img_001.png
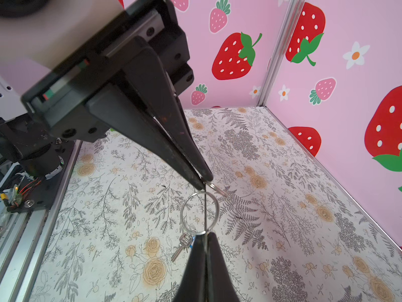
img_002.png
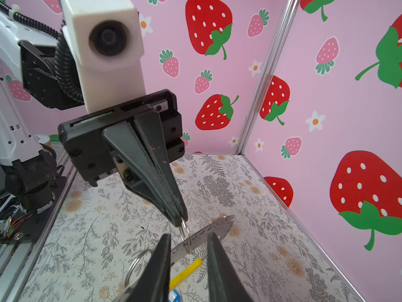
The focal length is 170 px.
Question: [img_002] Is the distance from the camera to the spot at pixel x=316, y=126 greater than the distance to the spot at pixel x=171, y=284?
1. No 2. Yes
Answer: 2.

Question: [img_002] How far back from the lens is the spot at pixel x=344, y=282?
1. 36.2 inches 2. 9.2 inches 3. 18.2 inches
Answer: 3.

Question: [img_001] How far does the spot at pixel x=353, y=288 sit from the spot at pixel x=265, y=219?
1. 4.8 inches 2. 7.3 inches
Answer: 2.

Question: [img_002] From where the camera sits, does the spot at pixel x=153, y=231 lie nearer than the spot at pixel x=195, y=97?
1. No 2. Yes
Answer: 2.

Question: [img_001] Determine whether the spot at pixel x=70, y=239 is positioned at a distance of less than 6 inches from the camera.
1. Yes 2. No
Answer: 2.

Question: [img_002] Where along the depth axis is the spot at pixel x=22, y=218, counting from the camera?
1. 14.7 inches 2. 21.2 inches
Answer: 1.

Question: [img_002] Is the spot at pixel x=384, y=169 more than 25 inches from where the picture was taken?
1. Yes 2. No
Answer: 2.

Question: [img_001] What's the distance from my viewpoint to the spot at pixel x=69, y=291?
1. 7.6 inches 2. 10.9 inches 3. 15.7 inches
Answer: 2.

